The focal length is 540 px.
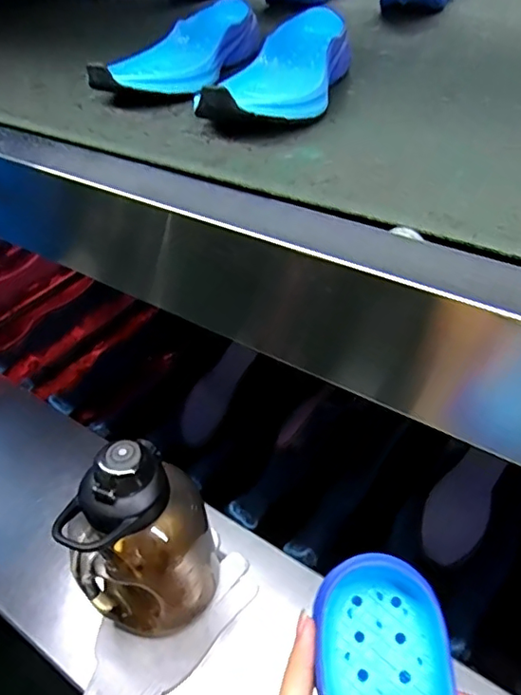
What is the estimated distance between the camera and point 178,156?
1.443 ft

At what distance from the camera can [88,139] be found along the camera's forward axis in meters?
0.48

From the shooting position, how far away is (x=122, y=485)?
446 millimetres

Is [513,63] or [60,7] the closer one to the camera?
[513,63]

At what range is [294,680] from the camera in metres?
0.28

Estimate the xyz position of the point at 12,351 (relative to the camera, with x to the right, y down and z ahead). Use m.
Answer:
(-0.458, 0.010, 0.998)

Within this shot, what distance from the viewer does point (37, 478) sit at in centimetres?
74.4

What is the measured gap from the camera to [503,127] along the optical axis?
1.454 feet

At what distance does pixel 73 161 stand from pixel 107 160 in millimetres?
27

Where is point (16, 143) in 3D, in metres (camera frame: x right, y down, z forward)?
(-0.207, -0.171, 0.473)

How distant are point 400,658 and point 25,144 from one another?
0.48m

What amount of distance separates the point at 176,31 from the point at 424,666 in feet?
2.08

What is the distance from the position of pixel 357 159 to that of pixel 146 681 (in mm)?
505

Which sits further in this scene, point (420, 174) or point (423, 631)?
point (420, 174)

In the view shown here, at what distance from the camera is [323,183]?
1.259 feet

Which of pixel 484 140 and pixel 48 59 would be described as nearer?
pixel 484 140

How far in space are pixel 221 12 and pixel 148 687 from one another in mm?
693

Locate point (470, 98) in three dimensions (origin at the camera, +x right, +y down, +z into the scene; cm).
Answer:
(18.1, -21.4, 48.9)

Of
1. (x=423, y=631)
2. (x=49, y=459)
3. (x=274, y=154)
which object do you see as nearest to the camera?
(x=423, y=631)

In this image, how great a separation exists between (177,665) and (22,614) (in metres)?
0.19

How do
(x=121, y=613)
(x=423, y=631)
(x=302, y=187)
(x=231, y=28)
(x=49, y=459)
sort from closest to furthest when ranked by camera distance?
1. (x=423, y=631)
2. (x=302, y=187)
3. (x=121, y=613)
4. (x=231, y=28)
5. (x=49, y=459)

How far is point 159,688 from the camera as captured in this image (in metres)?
0.50

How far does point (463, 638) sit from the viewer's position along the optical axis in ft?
1.82
